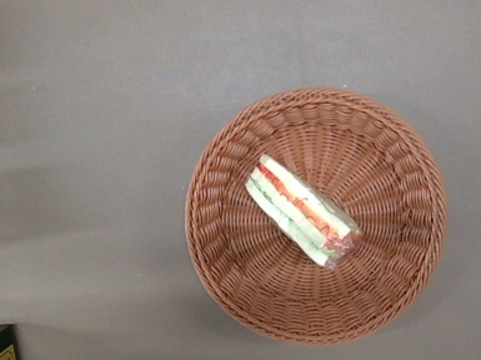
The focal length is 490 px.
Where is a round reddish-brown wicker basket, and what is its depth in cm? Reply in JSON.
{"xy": [356, 153], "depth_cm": 57.0}
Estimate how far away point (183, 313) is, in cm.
62.0
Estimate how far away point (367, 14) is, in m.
0.56
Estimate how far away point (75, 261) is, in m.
0.61
